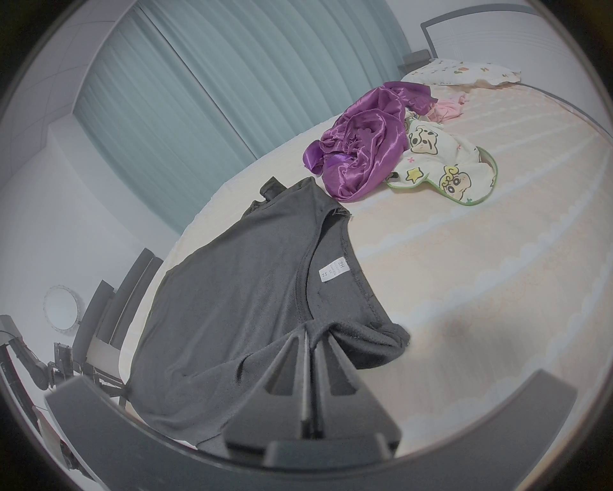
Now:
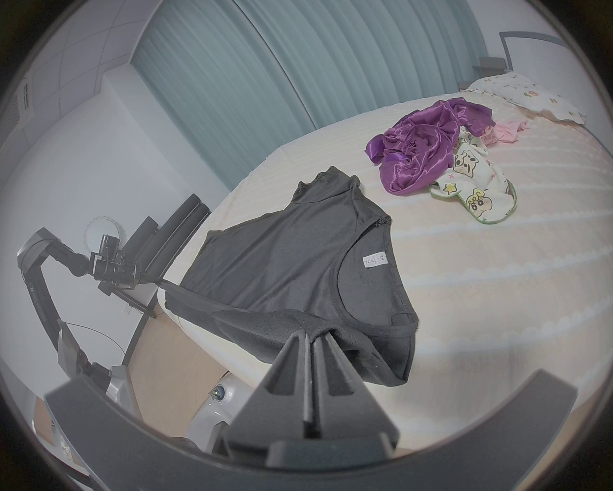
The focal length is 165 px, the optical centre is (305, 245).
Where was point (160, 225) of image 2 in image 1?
[116, 288]
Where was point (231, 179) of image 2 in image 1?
[180, 224]
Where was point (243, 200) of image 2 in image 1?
[187, 247]
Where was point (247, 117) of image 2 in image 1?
[188, 159]
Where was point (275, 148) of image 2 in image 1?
[220, 186]
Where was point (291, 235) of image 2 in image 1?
[230, 284]
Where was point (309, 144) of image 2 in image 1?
[250, 174]
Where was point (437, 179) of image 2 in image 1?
[394, 169]
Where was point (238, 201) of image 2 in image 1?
[183, 250]
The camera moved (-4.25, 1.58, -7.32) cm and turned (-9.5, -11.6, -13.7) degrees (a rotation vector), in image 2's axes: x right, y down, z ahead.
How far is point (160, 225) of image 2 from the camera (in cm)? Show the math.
Match in image 1: (116, 288)
Lens distortion: too large to triangulate
Estimated depth: about 169.8 cm
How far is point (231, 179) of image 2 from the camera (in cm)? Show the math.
Match in image 1: (180, 224)
Lens distortion: too large to triangulate
Estimated depth: about 228.2 cm
